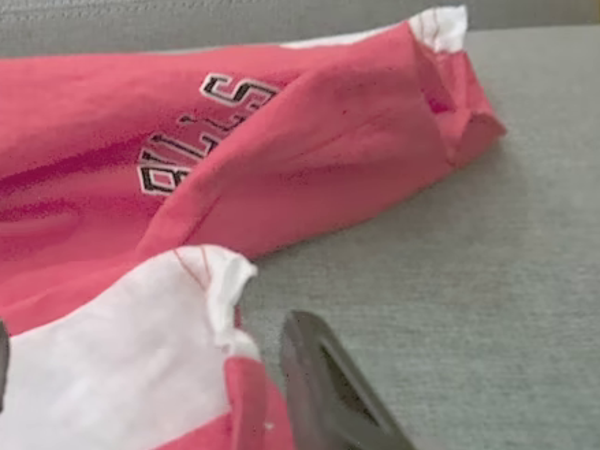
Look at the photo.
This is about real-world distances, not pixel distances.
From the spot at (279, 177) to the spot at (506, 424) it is 3.2 inches.
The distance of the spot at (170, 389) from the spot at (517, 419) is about 3.3 inches.
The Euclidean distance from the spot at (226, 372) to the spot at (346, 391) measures 2.2 inches.
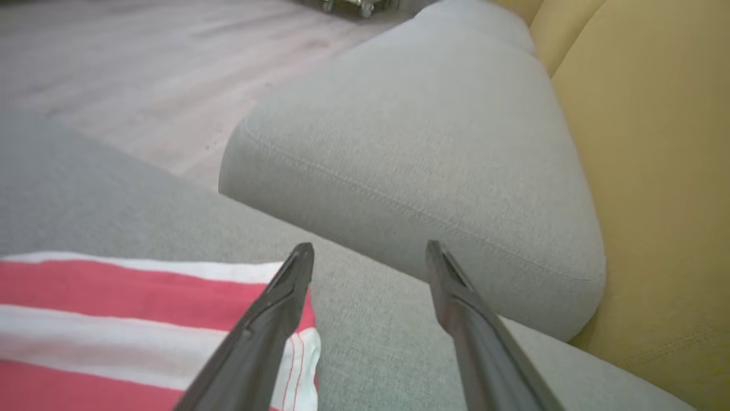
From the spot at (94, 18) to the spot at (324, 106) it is 66.8 inches.
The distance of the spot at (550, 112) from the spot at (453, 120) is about 13.5 inches.
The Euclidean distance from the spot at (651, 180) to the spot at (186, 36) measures 69.4 inches.
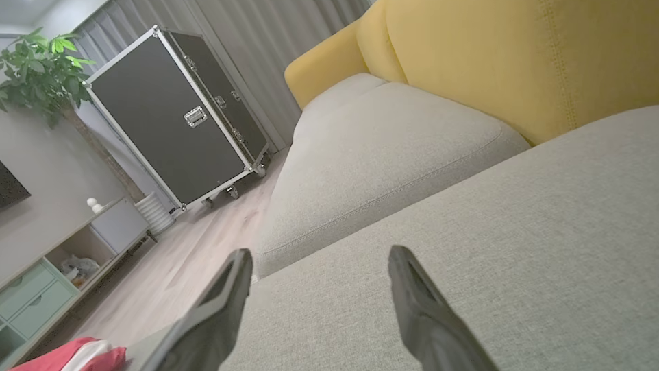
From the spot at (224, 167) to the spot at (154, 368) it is 107.1 inches.
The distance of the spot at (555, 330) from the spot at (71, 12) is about 170.2 inches.
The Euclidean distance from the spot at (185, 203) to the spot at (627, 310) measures 114.0 inches.
